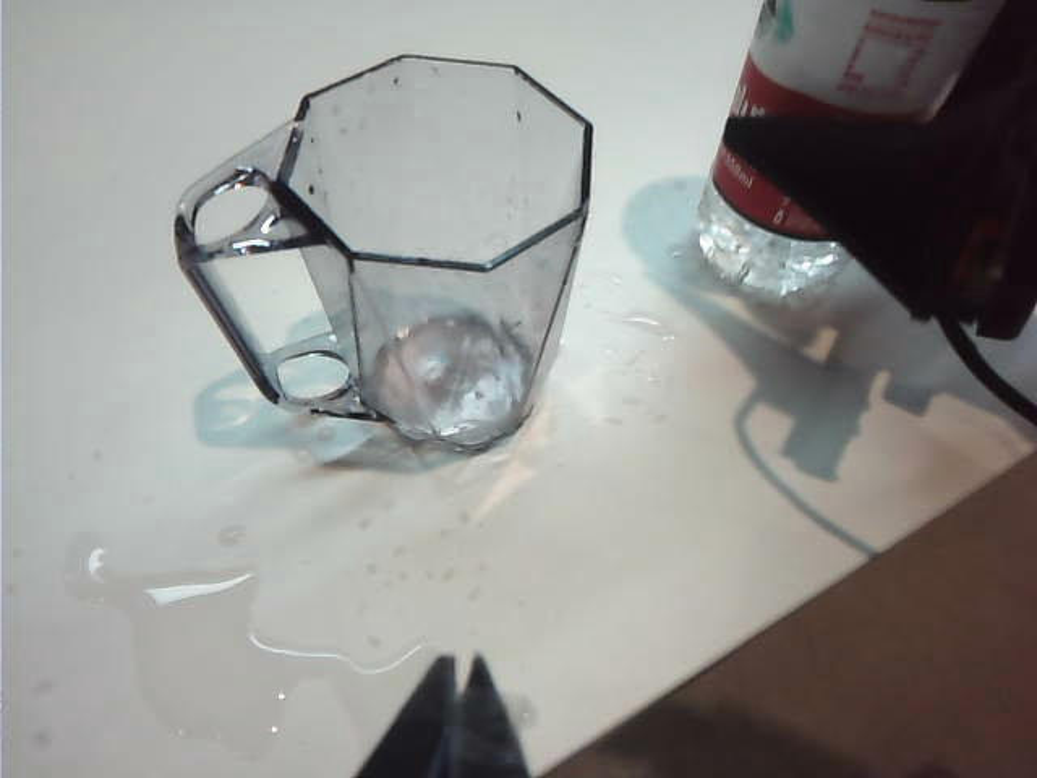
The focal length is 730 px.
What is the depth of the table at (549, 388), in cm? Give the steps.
Physical size ≈ 35.4 cm
Opposite edges: (12, 388), (981, 388)
Size in pixels = 981 - 12 = 969 px
Distance from the camera = focal length · physical size / size in pixels = 730 · 35.4 / 969 = 26.7 cm
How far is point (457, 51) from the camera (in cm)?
38.1
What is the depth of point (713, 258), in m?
0.299
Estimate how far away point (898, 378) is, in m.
0.282
